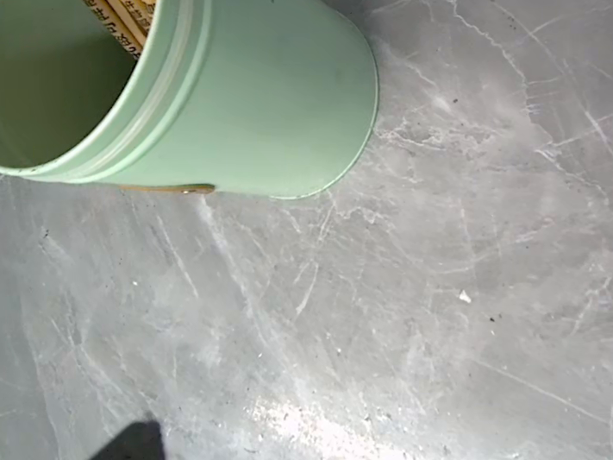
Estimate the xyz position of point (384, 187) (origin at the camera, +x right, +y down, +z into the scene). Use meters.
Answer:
(0.043, -0.022, 0.303)

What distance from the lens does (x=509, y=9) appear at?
0.271m

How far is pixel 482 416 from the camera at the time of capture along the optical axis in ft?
0.913

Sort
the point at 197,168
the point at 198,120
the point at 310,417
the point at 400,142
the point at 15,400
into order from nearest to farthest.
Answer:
the point at 198,120, the point at 197,168, the point at 400,142, the point at 310,417, the point at 15,400

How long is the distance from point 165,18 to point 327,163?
0.439ft

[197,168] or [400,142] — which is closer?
[197,168]

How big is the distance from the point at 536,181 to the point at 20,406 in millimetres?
342

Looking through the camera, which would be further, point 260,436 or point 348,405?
point 260,436

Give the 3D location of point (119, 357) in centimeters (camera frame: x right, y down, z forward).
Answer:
(-10.5, 6.5, 38.3)

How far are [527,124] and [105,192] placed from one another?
264 millimetres

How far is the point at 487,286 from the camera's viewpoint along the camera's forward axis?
27.7 centimetres

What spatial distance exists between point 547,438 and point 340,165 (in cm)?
15.5

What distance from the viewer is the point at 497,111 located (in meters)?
0.274

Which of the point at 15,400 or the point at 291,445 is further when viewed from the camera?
the point at 15,400

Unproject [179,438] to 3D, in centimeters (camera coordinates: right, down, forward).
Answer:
(-6.5, 10.3, 36.1)

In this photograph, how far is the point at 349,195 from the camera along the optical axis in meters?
0.313

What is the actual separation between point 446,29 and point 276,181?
4.50 inches

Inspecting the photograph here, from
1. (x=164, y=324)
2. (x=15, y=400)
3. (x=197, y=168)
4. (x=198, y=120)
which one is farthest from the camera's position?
(x=15, y=400)

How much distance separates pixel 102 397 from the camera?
1.276 feet

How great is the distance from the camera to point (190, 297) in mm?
361

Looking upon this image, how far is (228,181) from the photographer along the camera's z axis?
0.255 m

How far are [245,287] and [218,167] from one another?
11.9 cm

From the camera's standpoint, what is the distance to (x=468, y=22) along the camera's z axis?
281 mm
